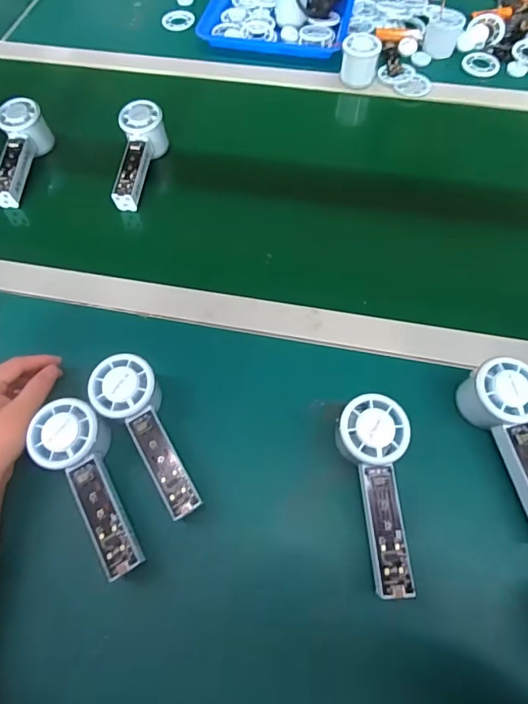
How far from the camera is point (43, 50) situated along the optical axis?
0.721m

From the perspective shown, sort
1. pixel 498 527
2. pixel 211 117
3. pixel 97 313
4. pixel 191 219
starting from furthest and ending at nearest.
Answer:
pixel 191 219, pixel 211 117, pixel 97 313, pixel 498 527

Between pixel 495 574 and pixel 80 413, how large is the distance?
0.382 meters

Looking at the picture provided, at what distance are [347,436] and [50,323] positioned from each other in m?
0.333

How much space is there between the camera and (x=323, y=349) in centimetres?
47.6

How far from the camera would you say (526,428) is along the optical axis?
0.411m

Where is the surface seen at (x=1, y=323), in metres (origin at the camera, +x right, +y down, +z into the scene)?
(-0.295, -0.036, 0.505)

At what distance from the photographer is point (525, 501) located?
407mm

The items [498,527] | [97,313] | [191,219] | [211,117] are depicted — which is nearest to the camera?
[498,527]

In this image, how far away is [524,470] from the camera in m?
0.402

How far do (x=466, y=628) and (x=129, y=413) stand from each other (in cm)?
33.5

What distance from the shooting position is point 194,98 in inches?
27.36

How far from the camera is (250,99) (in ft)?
2.337

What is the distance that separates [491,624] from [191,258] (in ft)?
2.261

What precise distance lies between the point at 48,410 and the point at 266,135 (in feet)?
1.967

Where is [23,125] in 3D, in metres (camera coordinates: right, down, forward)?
(-0.329, -0.310, 0.578)

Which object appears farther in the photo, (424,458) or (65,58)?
(65,58)

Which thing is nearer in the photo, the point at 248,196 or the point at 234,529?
the point at 234,529

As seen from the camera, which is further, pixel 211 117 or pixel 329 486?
pixel 211 117

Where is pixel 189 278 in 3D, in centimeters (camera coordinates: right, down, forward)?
(-14.6, -14.6, 85.7)

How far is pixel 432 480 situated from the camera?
44.8cm

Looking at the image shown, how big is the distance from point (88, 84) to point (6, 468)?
2.467 ft

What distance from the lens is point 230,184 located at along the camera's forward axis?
808mm
